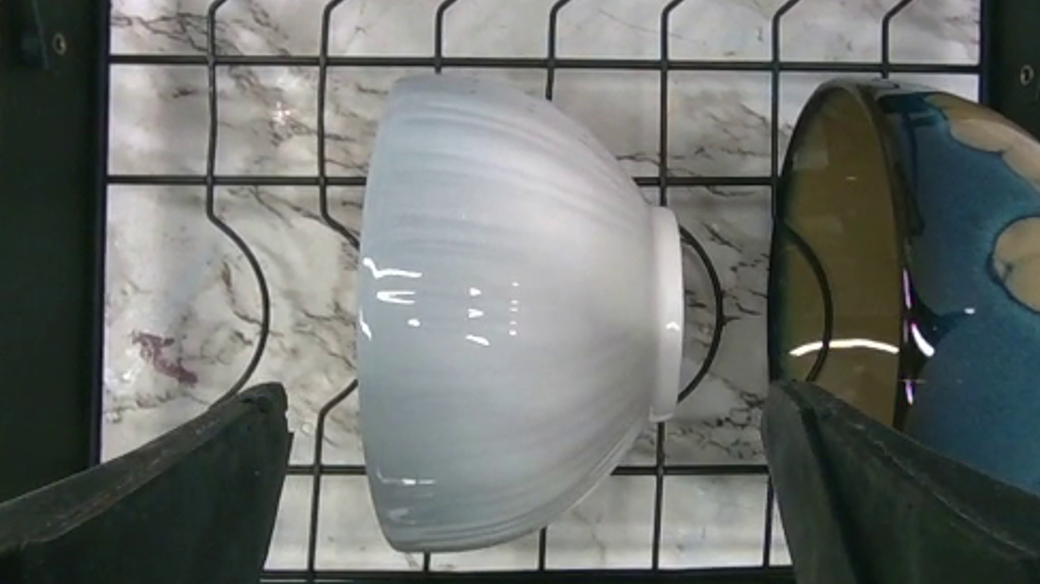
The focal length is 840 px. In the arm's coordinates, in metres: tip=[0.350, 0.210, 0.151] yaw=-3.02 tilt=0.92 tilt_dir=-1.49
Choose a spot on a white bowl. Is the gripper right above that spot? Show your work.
White bowl: at (518, 265)
Spot straight below the gripper: (532, 396)
Gap right in the picture ~ -0.003 m
Gap up in the picture ~ 0.026 m
Picture right, in the arm's axes = (cos(yaw), sin(yaw)) = (cos(-3.02), sin(-3.02)) = (-0.993, -0.121)
Picture up, in the arm's axes = (-sin(yaw), cos(yaw)) = (0.121, -0.993)
Move = gap right * picture right + gap up * picture up = -0.003 * (-0.993, -0.121) + 0.026 * (0.121, -0.993) = (0.006, -0.025) m
Goal = tip + move = (0.350, 0.210) + (0.006, -0.025) = (0.356, 0.185) m
Distance to move = sqrt(0.006**2 + (-0.025)**2) = 0.026 m
Lined up (within 0.02 m)? 0.026 >= 0.02, so no
